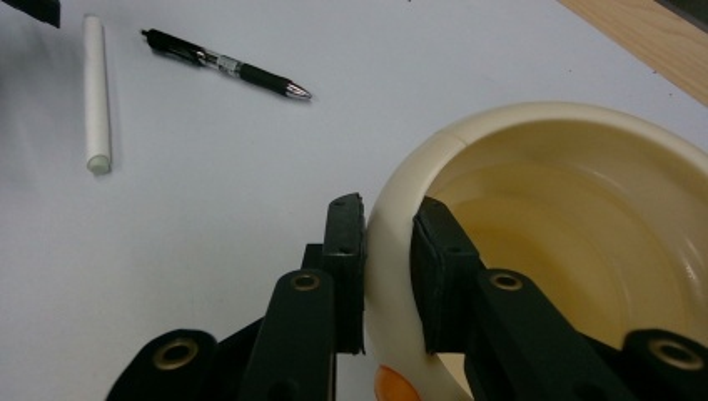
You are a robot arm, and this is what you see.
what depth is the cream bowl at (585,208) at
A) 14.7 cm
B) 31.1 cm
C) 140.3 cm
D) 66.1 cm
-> A
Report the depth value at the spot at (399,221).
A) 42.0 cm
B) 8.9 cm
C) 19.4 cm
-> B
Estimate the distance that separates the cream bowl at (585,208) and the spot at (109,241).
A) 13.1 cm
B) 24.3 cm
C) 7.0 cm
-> B
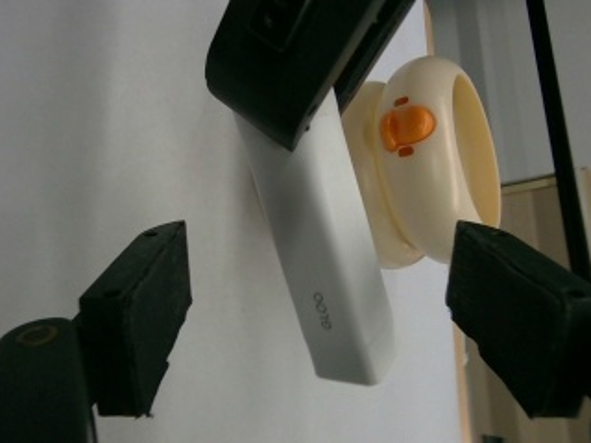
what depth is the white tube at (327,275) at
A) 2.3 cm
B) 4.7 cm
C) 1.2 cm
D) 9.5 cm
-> D
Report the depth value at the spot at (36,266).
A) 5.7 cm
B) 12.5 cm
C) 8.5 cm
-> B
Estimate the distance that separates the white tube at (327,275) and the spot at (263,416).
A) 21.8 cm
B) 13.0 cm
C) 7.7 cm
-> B
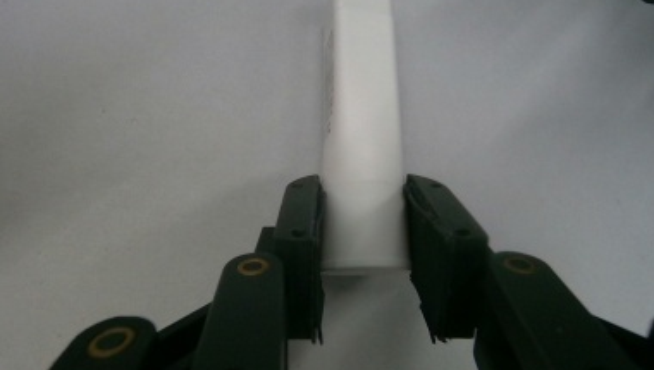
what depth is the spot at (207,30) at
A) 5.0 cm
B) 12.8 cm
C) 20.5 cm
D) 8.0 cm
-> B
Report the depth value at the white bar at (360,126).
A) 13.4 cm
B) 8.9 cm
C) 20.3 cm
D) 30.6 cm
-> B
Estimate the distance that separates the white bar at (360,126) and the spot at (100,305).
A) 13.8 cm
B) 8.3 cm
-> B
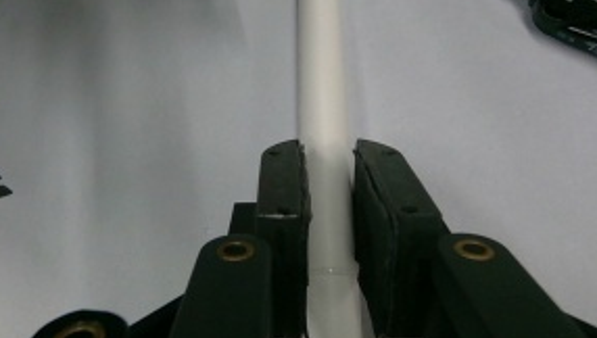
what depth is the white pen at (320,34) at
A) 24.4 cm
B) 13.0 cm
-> B
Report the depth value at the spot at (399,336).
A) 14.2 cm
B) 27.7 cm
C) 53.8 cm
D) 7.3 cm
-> D
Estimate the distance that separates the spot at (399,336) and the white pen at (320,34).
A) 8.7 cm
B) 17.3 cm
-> A
